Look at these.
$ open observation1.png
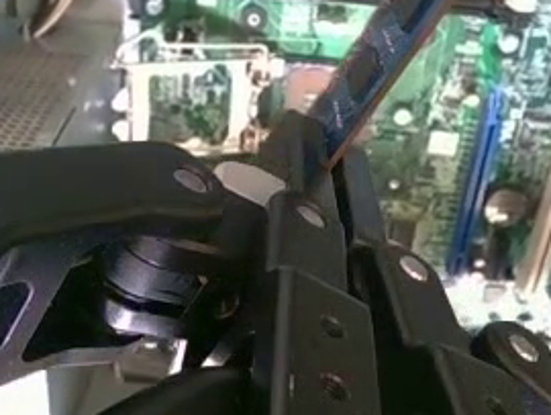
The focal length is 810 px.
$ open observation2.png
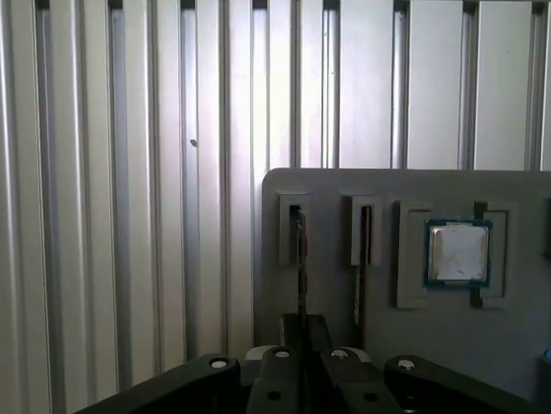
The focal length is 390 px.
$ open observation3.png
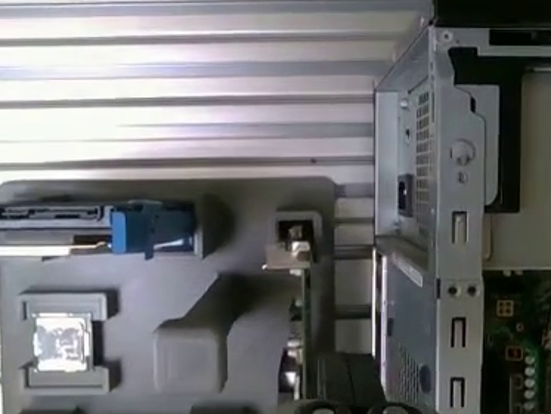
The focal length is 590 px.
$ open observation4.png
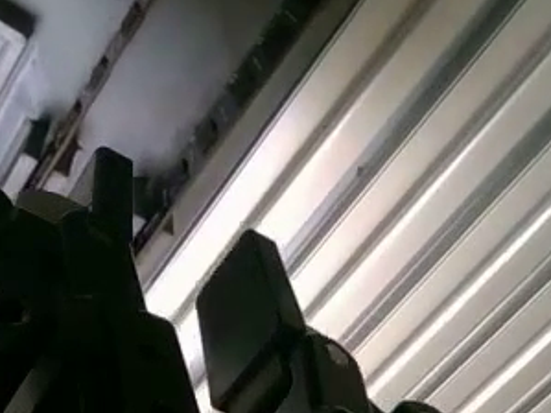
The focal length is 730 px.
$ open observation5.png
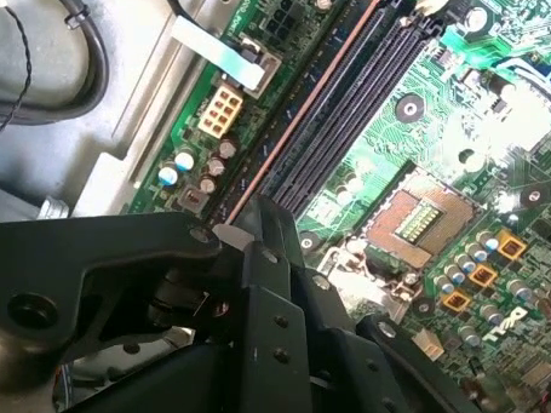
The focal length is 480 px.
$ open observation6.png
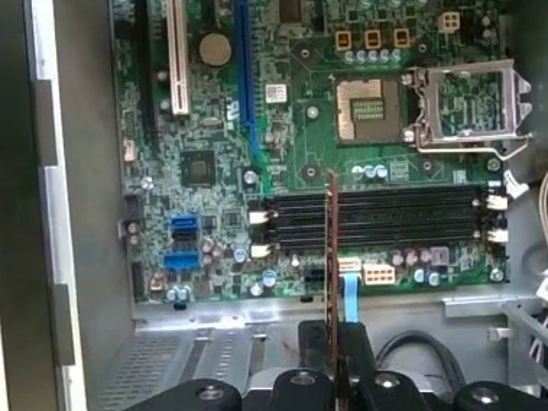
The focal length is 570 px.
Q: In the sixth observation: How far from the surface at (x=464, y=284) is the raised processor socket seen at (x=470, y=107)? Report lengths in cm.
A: roughly 11.6 centimeters
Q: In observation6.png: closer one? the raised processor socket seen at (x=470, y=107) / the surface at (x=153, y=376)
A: the surface at (x=153, y=376)
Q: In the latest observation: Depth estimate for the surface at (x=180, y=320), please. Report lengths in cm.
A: roughly 38.8 centimeters
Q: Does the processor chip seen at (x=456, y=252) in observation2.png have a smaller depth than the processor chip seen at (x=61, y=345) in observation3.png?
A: yes
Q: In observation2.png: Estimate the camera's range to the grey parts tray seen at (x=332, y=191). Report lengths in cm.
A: roughly 21.2 centimeters
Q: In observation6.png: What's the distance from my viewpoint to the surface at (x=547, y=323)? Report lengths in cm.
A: roughly 36.8 centimeters
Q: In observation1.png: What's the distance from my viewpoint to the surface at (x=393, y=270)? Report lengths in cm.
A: roughly 11.9 centimeters
